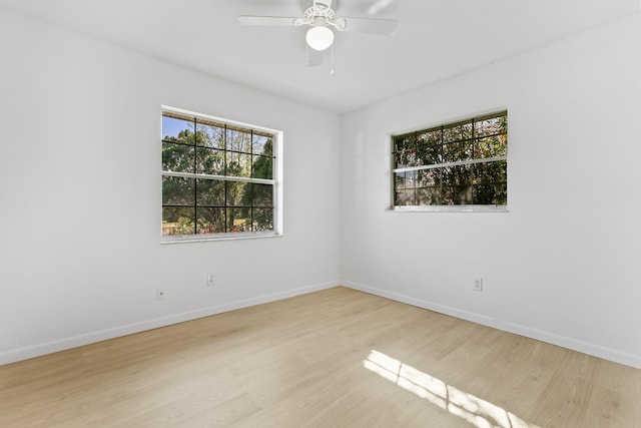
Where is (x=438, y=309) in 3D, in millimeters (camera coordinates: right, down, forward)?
(1318, 1065, 3391)

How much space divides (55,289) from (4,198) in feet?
2.51

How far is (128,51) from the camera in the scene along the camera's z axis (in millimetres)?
2742

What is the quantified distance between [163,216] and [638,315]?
160 inches

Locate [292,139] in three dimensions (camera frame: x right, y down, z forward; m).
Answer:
(-0.36, -0.98, 3.99)

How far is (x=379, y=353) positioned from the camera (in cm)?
241

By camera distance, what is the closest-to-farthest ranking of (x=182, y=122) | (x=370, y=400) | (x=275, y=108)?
(x=370, y=400), (x=182, y=122), (x=275, y=108)

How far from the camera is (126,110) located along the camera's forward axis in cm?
273

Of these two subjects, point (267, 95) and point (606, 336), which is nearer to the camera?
point (606, 336)

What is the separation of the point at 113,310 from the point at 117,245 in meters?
0.57

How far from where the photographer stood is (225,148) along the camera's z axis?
3.50 metres

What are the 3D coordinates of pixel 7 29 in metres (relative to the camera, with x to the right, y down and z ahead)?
(-2.30, -1.36, 2.23)

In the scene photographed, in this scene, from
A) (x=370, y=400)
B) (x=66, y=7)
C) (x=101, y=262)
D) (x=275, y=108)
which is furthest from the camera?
(x=275, y=108)

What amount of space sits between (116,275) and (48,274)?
456mm

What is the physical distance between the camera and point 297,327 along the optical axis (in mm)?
2951

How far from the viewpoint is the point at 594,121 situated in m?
2.41

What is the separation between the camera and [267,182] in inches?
151

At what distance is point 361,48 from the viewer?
2.70 m

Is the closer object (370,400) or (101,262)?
(370,400)

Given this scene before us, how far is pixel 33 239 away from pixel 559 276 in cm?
426

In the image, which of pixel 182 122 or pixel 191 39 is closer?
pixel 191 39

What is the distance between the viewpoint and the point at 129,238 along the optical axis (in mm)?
2766

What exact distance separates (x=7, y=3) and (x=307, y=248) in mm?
3503
